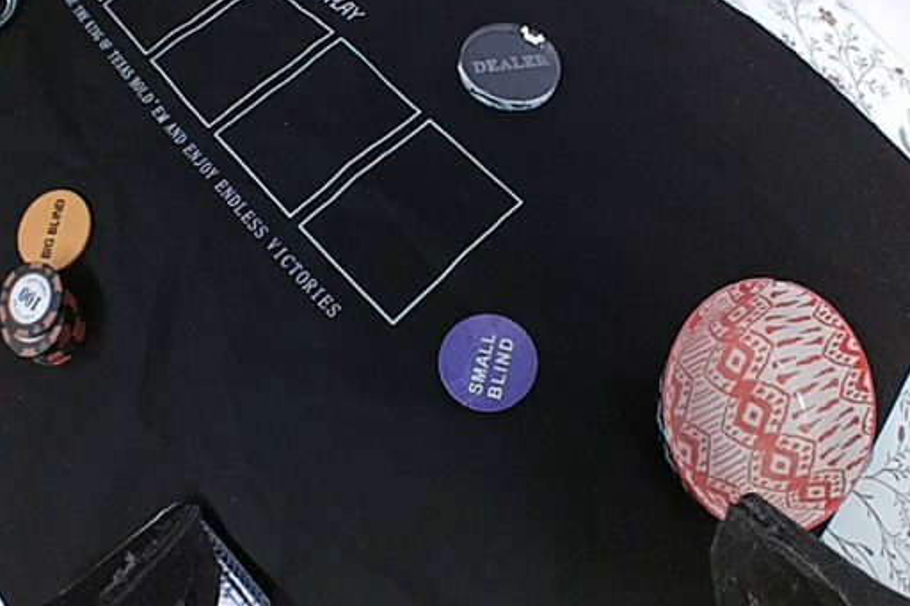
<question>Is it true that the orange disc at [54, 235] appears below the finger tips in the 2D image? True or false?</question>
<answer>false</answer>
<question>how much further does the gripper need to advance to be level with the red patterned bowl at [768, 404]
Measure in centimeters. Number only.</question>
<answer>15.0</answer>
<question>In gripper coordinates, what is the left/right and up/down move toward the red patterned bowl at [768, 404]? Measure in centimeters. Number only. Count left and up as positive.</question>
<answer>-16.0, -11.1</answer>
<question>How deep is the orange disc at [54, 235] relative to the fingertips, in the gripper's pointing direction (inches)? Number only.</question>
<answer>7.6</answer>
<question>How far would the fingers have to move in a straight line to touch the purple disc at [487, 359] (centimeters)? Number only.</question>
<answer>18.9</answer>
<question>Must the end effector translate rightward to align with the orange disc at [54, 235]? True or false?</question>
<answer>false</answer>
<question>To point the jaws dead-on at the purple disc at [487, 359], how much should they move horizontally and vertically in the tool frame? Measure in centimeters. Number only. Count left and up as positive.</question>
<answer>-1.3, -8.7</answer>
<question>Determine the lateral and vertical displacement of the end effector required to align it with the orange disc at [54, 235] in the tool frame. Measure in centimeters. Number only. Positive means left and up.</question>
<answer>22.2, -3.4</answer>
